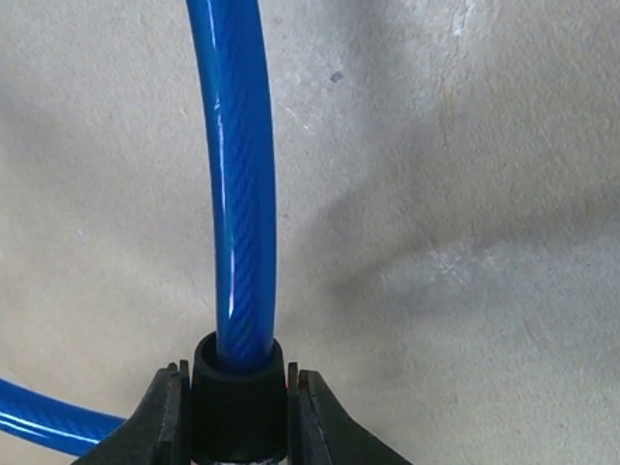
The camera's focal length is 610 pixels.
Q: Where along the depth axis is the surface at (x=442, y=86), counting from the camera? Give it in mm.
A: 130 mm
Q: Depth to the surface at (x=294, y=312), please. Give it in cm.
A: 18.4 cm
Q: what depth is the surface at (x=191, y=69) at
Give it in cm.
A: 15.2 cm
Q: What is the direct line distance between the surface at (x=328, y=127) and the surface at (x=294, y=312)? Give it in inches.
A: 2.5 in
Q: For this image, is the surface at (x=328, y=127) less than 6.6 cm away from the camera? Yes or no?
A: no
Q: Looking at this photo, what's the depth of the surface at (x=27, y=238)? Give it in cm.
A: 22.3 cm
